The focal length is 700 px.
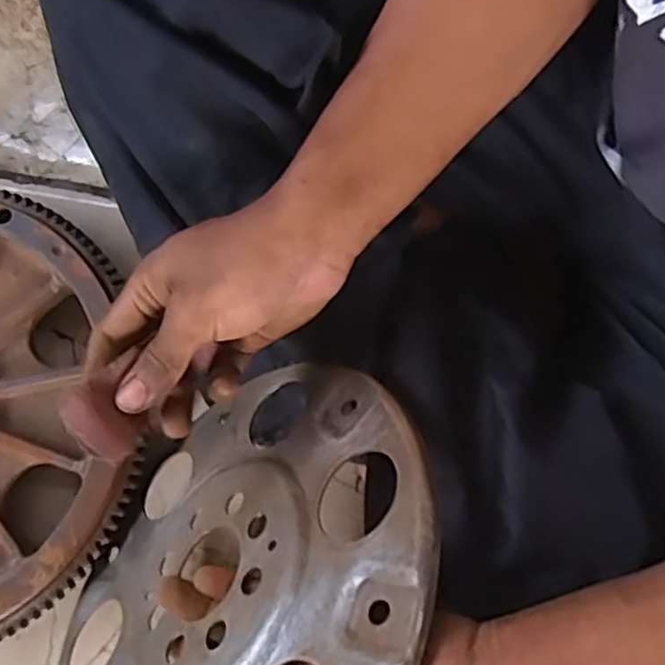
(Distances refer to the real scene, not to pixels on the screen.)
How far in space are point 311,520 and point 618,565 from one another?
0.452 ft

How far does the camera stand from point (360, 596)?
1.044 feet

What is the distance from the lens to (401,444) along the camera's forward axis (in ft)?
1.157

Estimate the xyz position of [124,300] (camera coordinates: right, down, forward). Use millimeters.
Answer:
(-109, -17, 359)

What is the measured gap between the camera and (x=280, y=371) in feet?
1.523

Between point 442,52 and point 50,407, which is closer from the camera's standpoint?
point 442,52

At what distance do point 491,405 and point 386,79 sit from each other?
0.174m

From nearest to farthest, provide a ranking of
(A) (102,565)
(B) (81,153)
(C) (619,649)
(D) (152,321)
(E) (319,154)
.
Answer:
(C) (619,649), (E) (319,154), (D) (152,321), (A) (102,565), (B) (81,153)

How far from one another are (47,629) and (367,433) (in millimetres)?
280

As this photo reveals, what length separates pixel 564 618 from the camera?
1.000ft

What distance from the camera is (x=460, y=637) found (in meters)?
0.307

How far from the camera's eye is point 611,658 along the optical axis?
0.288 m

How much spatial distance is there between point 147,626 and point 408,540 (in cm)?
16.7

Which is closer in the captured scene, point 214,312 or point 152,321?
point 214,312

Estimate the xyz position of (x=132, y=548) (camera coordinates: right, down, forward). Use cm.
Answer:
(-12.9, 13.7, 45.6)

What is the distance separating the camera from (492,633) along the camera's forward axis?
1.008ft

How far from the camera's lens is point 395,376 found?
411 mm

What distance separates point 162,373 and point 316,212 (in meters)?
0.109

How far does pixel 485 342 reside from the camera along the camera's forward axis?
1.335 feet

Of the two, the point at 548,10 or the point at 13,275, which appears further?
the point at 13,275

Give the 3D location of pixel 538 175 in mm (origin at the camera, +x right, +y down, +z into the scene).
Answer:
(120, -94, 419)

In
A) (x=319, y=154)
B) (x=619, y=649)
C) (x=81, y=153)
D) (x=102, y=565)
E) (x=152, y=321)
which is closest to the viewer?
(x=619, y=649)

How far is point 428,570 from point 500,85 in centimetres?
22.9
